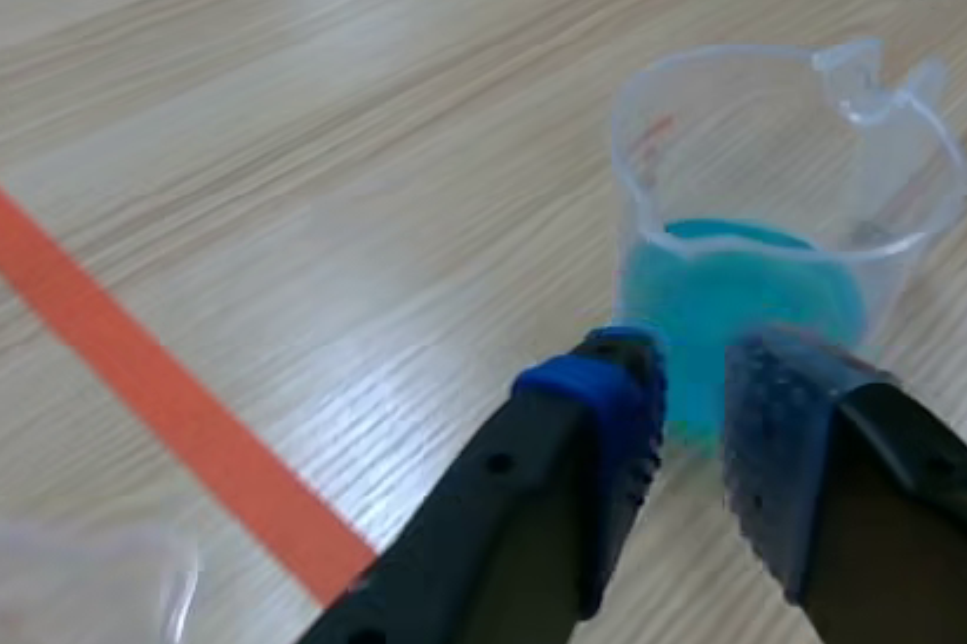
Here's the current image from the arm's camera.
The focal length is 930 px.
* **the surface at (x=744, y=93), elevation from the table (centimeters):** 7
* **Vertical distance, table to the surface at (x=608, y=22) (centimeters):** 0
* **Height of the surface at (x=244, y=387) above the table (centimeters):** 0
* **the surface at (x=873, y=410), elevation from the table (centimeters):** 15
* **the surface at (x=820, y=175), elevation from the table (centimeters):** 5
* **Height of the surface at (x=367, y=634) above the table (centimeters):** 17
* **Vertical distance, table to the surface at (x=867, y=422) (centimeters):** 16
